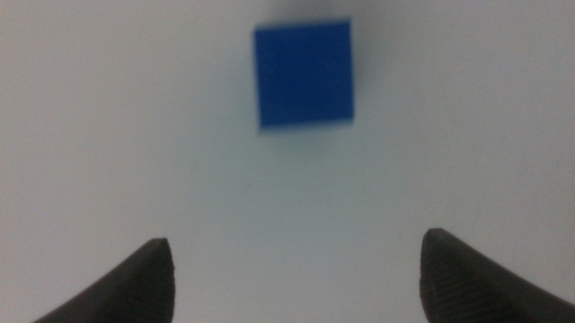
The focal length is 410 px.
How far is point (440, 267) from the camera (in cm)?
10.5
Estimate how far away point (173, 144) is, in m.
0.253
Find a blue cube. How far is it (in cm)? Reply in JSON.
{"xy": [302, 74], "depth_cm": 19.8}
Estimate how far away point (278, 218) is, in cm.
26.1
